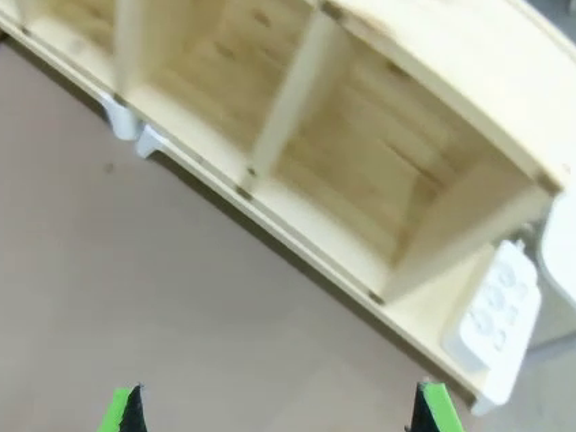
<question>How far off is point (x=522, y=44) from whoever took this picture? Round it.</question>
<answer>roughly 38 centimetres</answer>
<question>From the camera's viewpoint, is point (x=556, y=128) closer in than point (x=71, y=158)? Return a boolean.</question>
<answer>true</answer>
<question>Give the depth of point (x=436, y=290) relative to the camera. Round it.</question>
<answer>roughly 59 centimetres</answer>
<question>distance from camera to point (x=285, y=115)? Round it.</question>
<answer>roughly 44 centimetres</answer>
